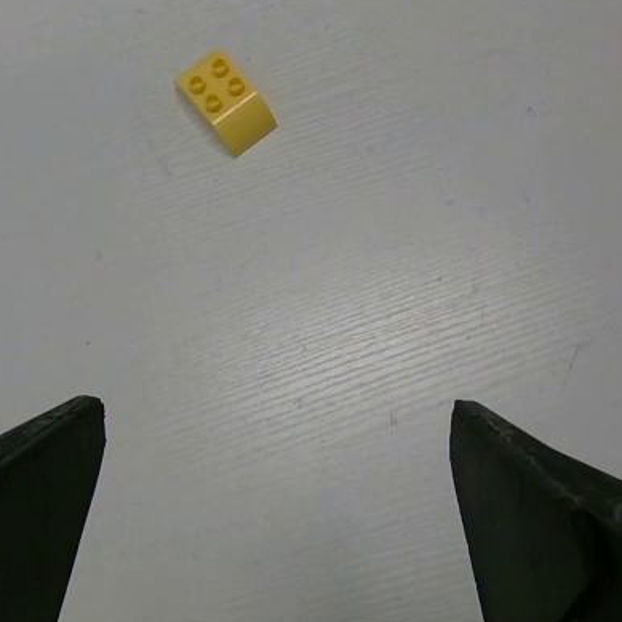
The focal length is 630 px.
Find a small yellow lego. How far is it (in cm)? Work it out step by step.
Location: (227, 104)
Endpoints: (197, 62), (258, 142)
Size in pixels = sqrt((258 - 197)^2 + (142 - 62)^2) = 101 px
True size: about 5.8 cm
Distance from the camera = focal length * true size / size in pixels = 630 * 5.8 / 101 = 36.2 cm
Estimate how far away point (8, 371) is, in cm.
35.3
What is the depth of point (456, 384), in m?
0.318
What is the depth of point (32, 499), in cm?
11.1
